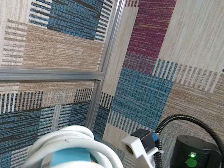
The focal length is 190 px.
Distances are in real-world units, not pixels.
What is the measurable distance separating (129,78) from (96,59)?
160mm

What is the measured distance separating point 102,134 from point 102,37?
1.374ft

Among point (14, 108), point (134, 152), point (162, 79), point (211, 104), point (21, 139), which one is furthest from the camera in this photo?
point (162, 79)

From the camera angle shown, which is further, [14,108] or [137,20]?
[137,20]

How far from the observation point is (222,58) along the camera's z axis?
0.691 metres

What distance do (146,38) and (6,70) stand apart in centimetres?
55.1

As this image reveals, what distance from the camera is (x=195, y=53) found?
72.9cm

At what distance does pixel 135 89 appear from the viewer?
83.3 centimetres

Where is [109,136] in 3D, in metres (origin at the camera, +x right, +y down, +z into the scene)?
(-0.020, 0.239, 0.894)

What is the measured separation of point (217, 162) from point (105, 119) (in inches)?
23.21

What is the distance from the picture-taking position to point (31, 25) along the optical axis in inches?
20.27

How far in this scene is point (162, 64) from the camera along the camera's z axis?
0.781m

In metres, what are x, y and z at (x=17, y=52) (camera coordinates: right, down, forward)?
(-0.263, -0.084, 0.498)

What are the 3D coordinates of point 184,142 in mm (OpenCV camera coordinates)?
(127, 103, 369)

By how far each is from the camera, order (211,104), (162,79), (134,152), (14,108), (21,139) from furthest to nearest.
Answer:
(162,79), (211,104), (21,139), (14,108), (134,152)

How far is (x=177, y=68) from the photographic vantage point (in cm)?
75.5

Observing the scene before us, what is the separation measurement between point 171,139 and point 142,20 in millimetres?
447

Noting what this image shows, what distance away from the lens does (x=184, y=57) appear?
74.6 cm

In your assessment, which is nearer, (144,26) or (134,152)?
(134,152)

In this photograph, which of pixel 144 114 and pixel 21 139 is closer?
pixel 21 139

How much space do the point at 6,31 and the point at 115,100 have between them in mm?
548

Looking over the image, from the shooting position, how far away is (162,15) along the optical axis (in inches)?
30.84

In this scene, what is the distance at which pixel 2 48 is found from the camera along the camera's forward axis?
454 millimetres
